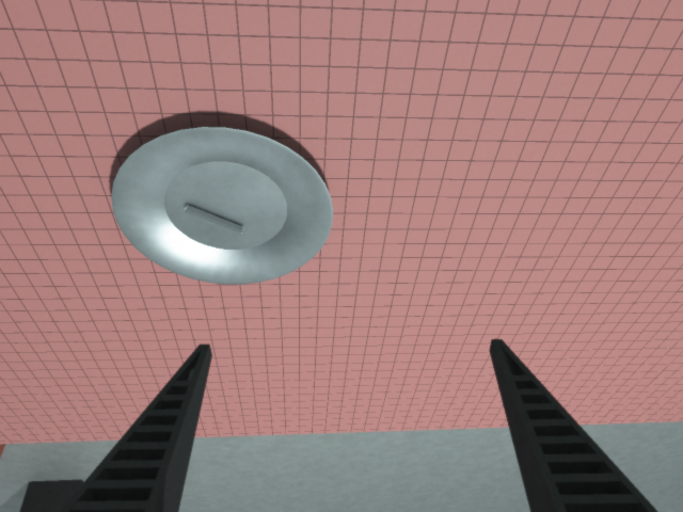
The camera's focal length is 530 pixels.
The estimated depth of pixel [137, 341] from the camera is 64.4 cm.
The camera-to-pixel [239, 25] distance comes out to 36.4 cm.
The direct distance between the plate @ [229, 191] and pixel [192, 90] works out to 9.9 cm.
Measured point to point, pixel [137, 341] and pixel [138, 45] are 38.5 cm apart.
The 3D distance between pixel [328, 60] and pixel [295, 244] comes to 18.7 cm.
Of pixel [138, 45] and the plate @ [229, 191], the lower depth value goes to pixel [138, 45].
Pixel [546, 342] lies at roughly 70.4 cm from the camera.
